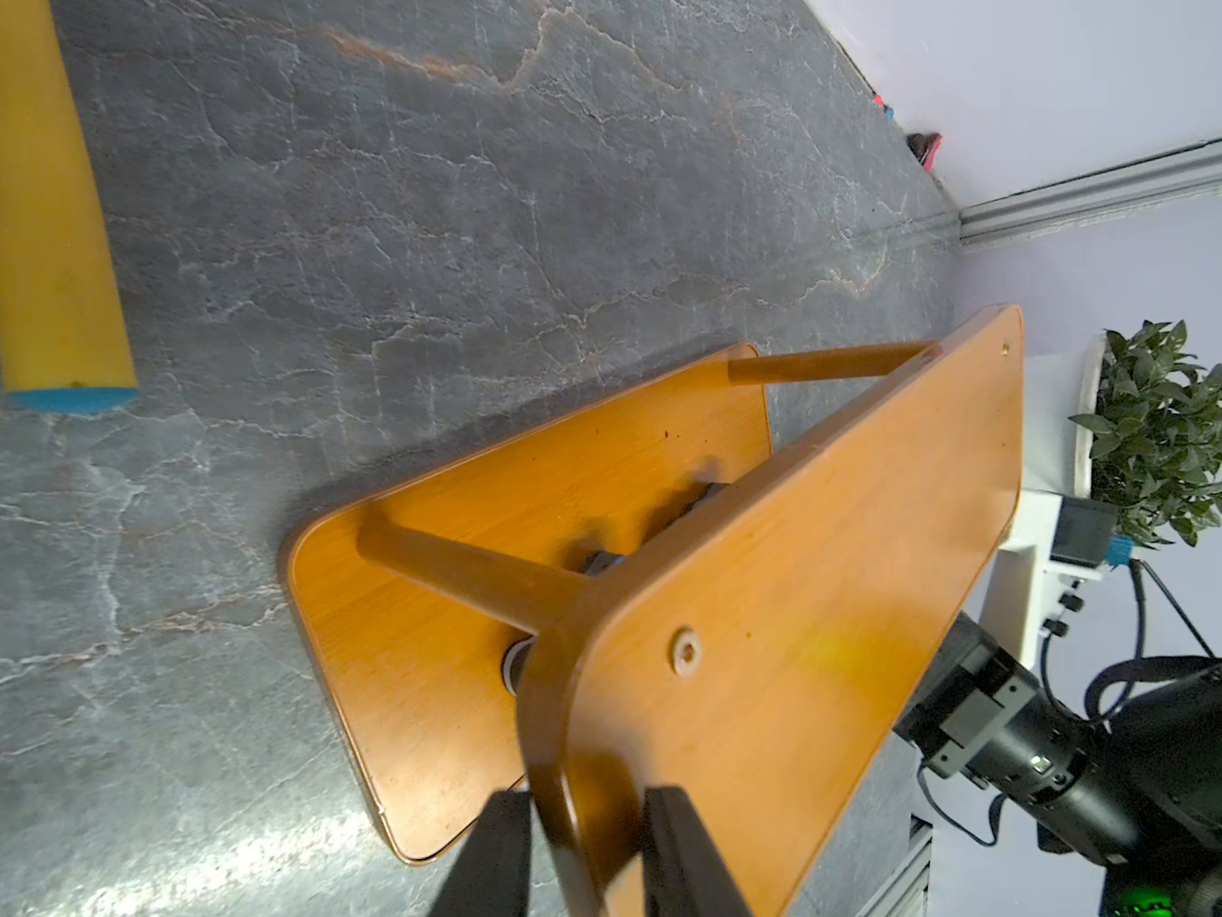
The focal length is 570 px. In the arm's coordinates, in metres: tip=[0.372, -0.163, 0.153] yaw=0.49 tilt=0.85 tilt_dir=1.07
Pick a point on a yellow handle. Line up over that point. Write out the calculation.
Yellow handle: pixel (28, 173)
Spot straight below the gripper: (576, 818)
Error right in the image ≈ -0.063 m
Error up in the image ≈ 0.118 m
Image right, in the arm's axes = (cos(yaw), sin(yaw)) = (cos(0.49), sin(0.49)) = (0.882, 0.471)
Image up, in the arm's axes = (-sin(yaw), cos(yaw)) = (-0.471, 0.882)
Move = error right × image right + error up × image up = -0.063 × (0.882, 0.471) + 0.118 × (-0.471, 0.882) = (-0.111, 0.074) m
New position = tip + move = (0.372, -0.163) + (-0.111, 0.074) = (0.261, -0.089) m
Distance to move = √((-0.111)² + 0.074²) = 0.133 m
Lined up before moving (within 0.02 m)? 0.133 ≥ 0.02, so no
